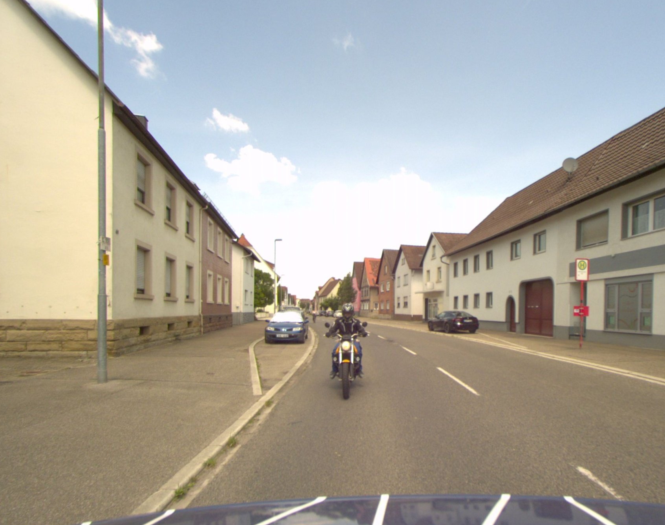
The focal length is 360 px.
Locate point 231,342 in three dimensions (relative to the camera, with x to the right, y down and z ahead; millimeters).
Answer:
(-4419, 3691, 16691)

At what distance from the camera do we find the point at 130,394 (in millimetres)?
6835

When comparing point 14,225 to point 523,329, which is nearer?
point 14,225

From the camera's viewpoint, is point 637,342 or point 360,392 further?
point 637,342

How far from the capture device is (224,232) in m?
26.1

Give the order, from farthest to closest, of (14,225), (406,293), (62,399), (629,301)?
(406,293), (629,301), (14,225), (62,399)

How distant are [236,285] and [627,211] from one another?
95.3 ft

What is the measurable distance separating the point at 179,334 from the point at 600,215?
1813 cm

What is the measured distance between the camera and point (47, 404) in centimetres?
620

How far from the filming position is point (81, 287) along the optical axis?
35.2 ft

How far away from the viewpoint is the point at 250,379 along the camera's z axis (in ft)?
28.1

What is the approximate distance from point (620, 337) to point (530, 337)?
16.0 feet

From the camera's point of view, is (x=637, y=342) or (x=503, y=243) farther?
(x=503, y=243)

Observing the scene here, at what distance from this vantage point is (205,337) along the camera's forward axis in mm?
19126

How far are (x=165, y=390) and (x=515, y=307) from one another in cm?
1880

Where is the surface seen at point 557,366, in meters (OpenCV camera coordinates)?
(6.09, 2.75, 8.53)

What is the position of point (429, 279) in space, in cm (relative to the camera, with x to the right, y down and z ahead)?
(1015, 177, 3547)

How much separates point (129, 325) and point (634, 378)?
1349 centimetres

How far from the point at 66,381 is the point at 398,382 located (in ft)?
23.0

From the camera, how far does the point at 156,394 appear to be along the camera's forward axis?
6891 millimetres

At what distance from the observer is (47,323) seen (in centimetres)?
1052

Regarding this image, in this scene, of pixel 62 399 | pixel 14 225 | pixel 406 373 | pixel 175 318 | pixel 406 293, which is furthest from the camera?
pixel 406 293

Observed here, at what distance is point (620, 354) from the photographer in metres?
9.69
